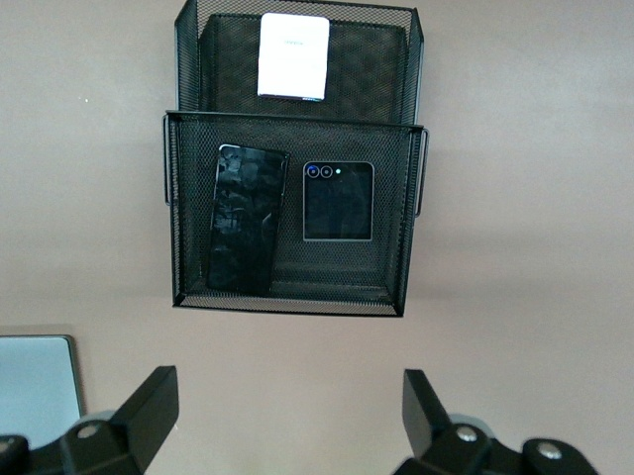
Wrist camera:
Prompt: wrist cam says up or down from the gripper's centerline for the pale lavender-white phone seen at (294, 55)? Answer in JSON.
Response: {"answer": "up"}

Prompt: wrist cam says up or down from the gripper's centerline for the squarish black folded phone seen at (338, 201)? Answer in JSON.
Response: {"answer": "up"}

Prompt: wrist cam says up or down from the gripper's centerline for the long black slab phone seen at (245, 218)? Answer in JSON.
Response: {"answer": "up"}

Prompt: Check: the squarish black folded phone seen at (338, 201) lies to the left of the end effector? Answer in JSON.
Response: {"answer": false}

Prompt: The long black slab phone seen at (245, 218), relative to the gripper: left side or right side? Answer in JSON.
Response: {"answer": "left"}

